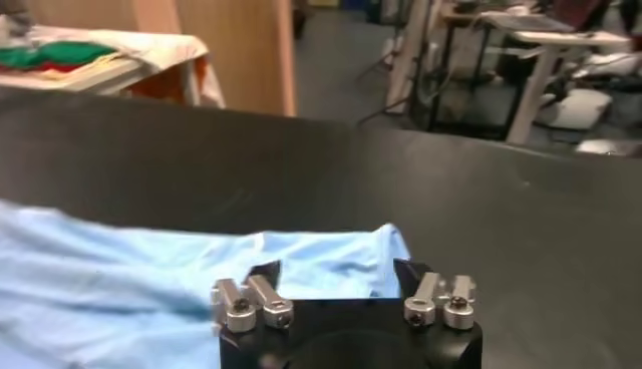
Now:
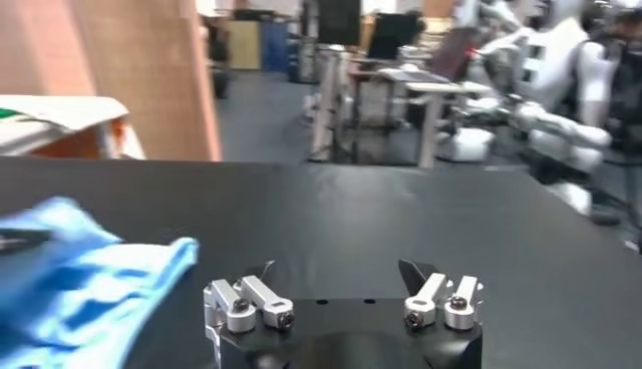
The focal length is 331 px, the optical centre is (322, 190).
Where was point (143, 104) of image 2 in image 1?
[224, 43]
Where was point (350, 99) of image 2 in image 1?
[436, 46]
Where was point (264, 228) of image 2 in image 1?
[350, 205]
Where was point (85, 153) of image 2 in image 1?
[171, 94]
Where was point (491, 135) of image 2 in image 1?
[607, 99]
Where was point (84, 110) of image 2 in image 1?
[170, 48]
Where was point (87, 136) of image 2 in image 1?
[173, 76]
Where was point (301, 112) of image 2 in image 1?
[379, 58]
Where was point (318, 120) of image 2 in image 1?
[396, 68]
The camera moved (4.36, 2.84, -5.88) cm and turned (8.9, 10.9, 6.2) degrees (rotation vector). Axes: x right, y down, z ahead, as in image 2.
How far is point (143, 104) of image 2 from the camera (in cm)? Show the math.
Same point in image 1: (224, 43)
Lens distortion: small
Corrected for the turn = (224, 43) rotated by (-8.9, -10.9, -6.2) degrees = (145, 107)
Shift in y = 107 - 104 = 3 px, too small to triangulate
Estimated depth: about 180.0 cm
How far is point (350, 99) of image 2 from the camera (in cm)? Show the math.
Same point in image 1: (436, 46)
Lens distortion: small
Corrected for the turn = (436, 46) rotated by (-8.9, -10.9, -6.2) degrees = (353, 101)
Shift in x = 353 - 350 = 3 px, too small to triangulate
Estimated depth: about 240.1 cm
